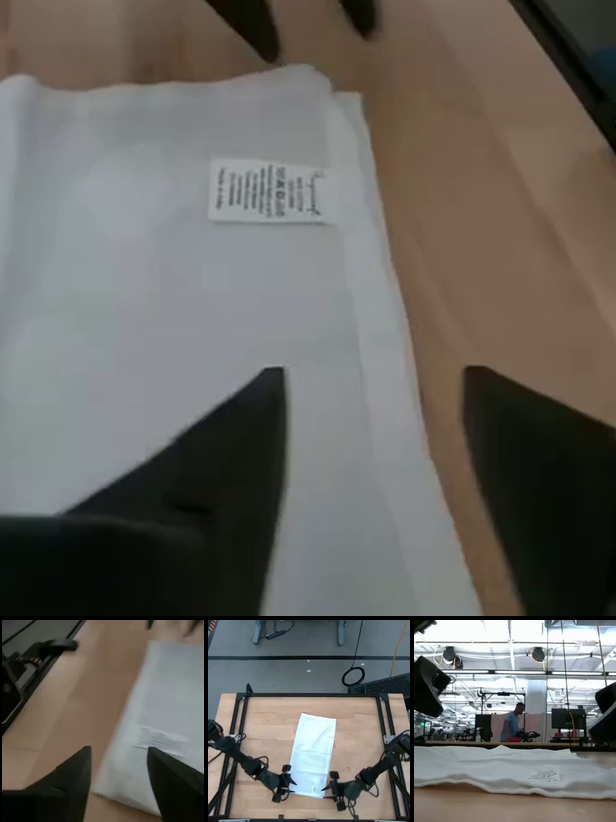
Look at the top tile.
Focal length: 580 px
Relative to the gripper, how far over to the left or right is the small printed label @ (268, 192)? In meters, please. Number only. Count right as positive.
-0.030
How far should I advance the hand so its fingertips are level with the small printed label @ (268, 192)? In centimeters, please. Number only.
11.8
